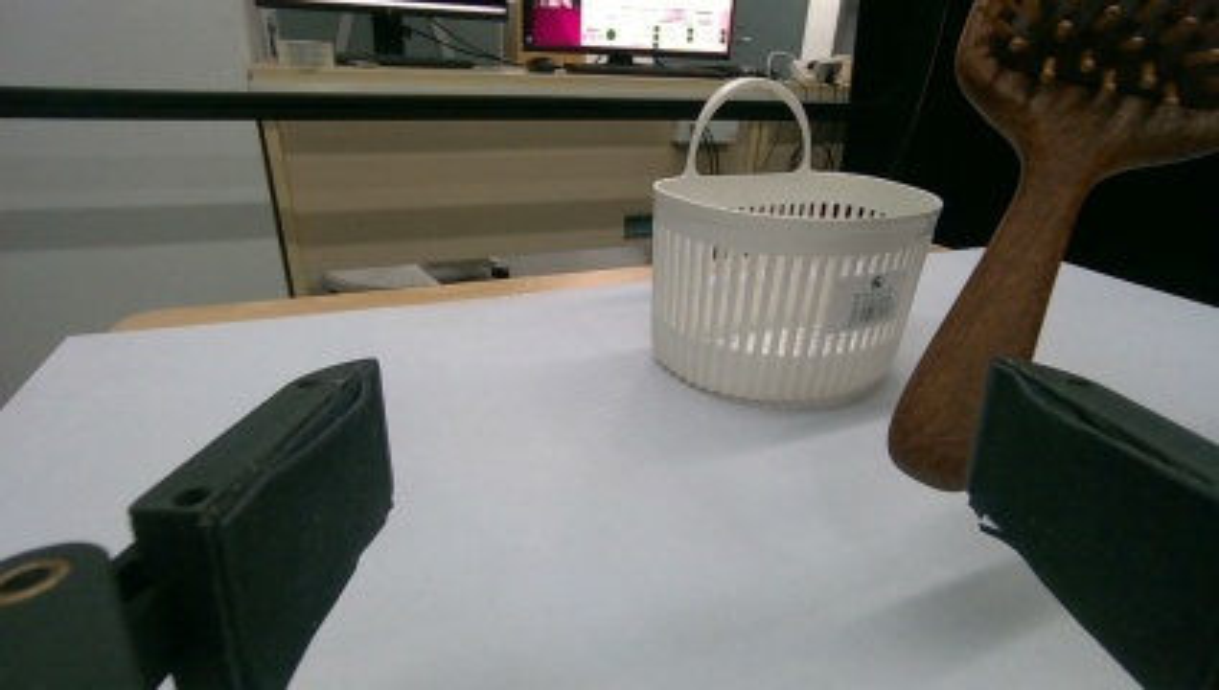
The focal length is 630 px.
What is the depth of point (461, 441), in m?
0.29
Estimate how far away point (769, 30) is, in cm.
311.0
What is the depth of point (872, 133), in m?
1.29
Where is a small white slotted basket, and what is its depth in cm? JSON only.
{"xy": [789, 251], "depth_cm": 29.0}
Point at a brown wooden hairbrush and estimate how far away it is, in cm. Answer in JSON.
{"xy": [1085, 76], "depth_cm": 18.1}
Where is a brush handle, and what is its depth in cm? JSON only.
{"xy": [996, 314], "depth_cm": 18.0}
